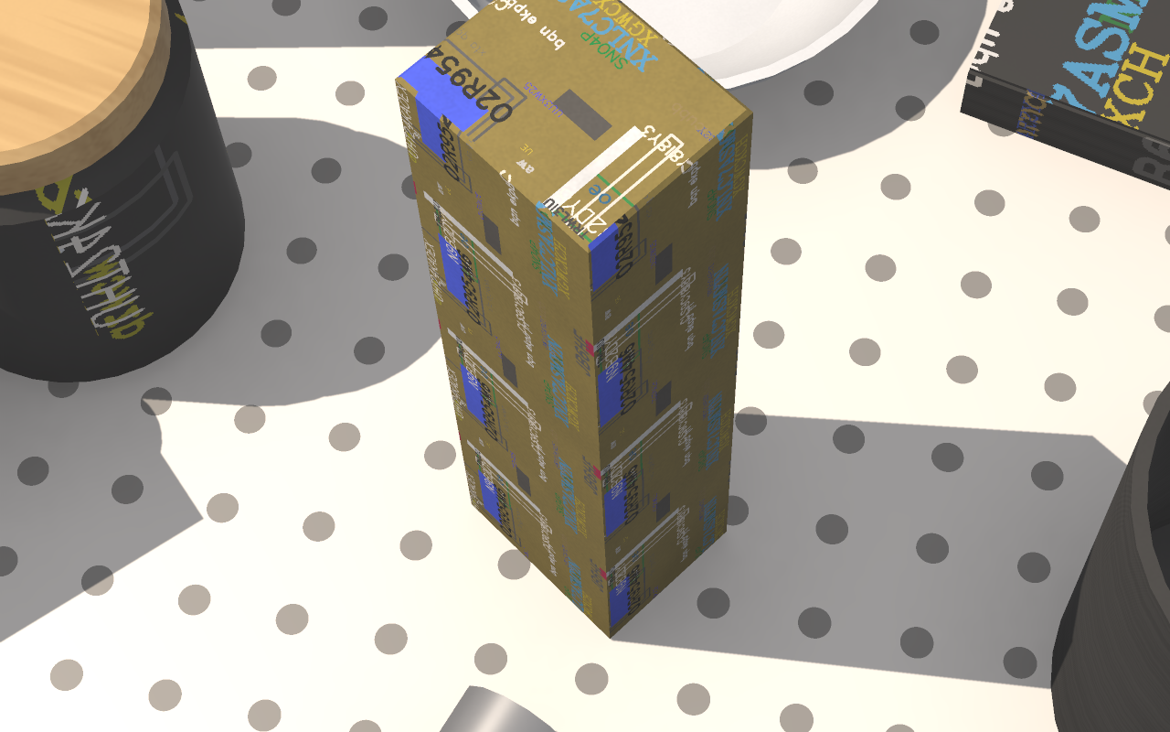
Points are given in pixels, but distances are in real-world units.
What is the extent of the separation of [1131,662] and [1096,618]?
1.9cm

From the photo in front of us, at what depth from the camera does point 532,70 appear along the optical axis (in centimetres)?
39.4

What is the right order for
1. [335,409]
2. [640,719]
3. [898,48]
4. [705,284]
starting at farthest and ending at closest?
[898,48], [335,409], [640,719], [705,284]

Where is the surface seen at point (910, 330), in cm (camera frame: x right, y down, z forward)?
(7.8, -0.8, 57.3)

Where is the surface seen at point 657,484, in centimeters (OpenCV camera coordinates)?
(1.5, 2.4, 48.8)

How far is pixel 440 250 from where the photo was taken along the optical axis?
44.0cm

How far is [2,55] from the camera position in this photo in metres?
0.494

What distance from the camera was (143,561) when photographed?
55.2 centimetres

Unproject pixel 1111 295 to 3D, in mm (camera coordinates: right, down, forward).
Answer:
(127, -17, 575)

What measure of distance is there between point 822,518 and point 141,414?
16.3 cm

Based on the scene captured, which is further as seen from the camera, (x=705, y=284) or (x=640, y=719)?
(x=640, y=719)

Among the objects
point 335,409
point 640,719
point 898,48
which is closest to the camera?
point 640,719

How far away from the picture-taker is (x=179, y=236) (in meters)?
0.537

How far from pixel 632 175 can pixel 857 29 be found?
0.792 ft

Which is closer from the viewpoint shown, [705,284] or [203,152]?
[705,284]

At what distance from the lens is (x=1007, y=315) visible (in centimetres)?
57.4

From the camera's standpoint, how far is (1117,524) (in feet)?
1.497

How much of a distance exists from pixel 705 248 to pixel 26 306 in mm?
185

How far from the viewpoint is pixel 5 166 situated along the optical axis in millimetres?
485

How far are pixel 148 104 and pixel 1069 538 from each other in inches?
8.98

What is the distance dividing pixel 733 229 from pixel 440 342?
0.167 metres

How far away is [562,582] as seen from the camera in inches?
21.17

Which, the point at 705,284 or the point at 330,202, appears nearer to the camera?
the point at 705,284
